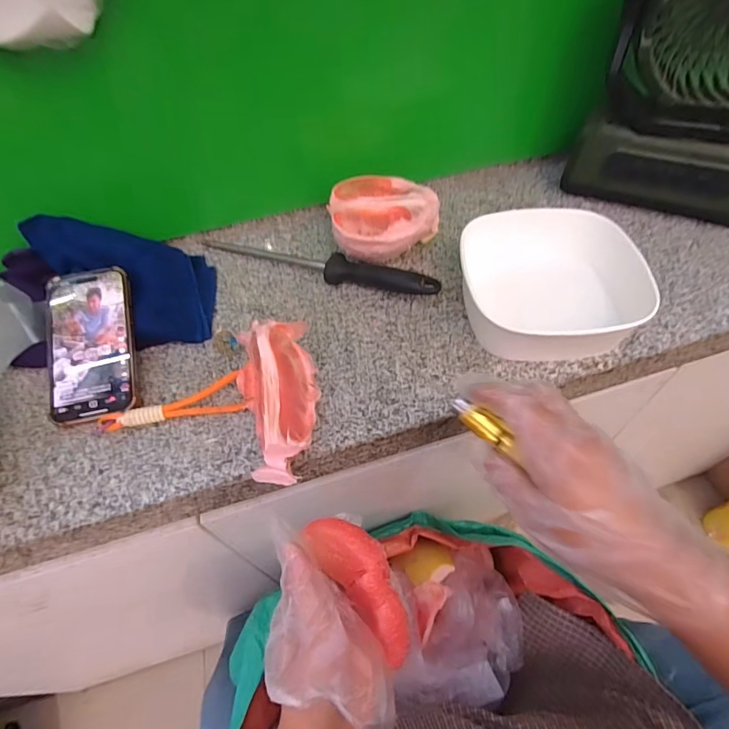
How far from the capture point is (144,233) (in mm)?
754

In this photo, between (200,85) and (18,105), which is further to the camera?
(200,85)

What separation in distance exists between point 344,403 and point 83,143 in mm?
630

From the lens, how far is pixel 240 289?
470 millimetres

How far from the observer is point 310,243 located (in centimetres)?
51.0

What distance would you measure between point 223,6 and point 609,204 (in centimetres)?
78.1

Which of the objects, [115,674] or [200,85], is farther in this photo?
[115,674]

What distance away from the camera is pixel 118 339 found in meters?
0.392

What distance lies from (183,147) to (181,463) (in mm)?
656

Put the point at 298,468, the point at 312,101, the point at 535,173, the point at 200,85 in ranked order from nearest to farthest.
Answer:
1. the point at 298,468
2. the point at 535,173
3. the point at 200,85
4. the point at 312,101

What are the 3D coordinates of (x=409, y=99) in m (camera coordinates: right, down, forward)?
(0.093, -0.542, 0.863)

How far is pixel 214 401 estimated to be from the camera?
38.8 cm

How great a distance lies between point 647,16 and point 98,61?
0.745 meters

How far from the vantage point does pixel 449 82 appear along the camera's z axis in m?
0.833

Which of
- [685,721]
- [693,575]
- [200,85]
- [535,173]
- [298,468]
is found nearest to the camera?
[693,575]

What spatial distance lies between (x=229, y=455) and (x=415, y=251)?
30.3cm

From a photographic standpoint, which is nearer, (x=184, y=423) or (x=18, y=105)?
(x=184, y=423)

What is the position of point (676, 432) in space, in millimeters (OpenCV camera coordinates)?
(803, 176, 1088)

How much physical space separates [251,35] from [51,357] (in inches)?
29.93

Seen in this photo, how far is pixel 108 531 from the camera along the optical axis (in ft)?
1.126

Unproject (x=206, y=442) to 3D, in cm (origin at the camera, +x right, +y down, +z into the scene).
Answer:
(-13.7, 6.7, 36.5)

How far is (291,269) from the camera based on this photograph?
0.484m

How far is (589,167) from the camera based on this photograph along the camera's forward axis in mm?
498
